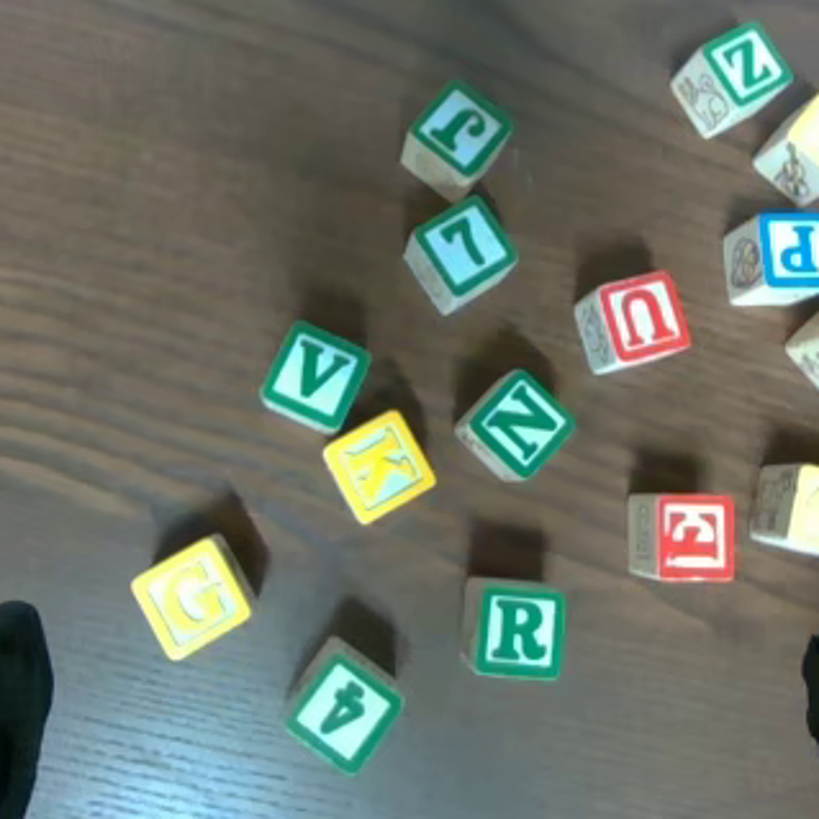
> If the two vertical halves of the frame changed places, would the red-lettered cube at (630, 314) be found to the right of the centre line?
no
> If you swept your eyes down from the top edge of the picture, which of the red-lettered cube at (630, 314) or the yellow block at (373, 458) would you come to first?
the red-lettered cube
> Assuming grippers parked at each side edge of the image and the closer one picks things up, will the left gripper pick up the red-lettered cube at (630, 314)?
no
